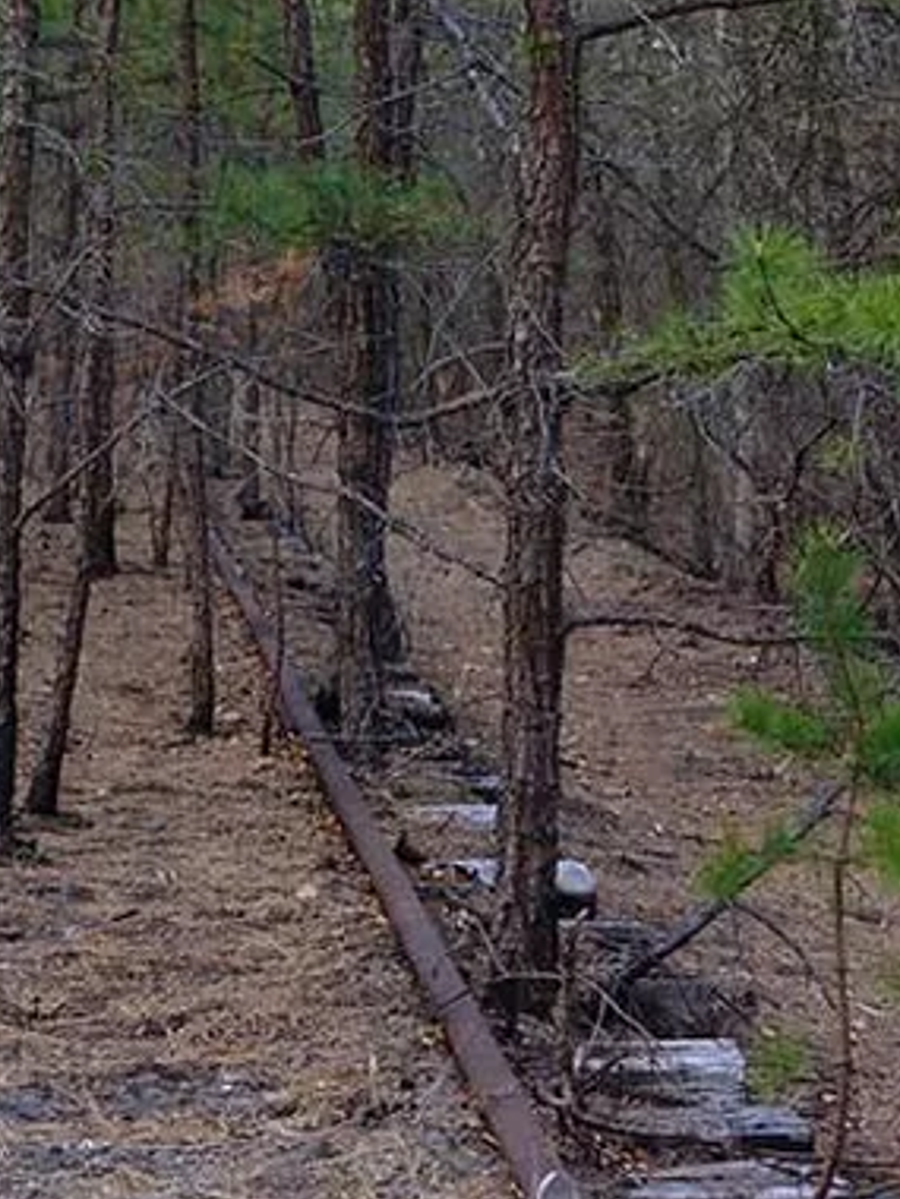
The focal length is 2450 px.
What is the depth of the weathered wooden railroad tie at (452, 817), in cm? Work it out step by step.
Opposite edges: (408, 817), (497, 817)
Physical size ≈ 34.3 cm
Apparent size = 497 - 408 = 89 px
Distance from the camera = focal length * physical size / apparent size = 2450 * 34.3 / 89 = 944.2 cm
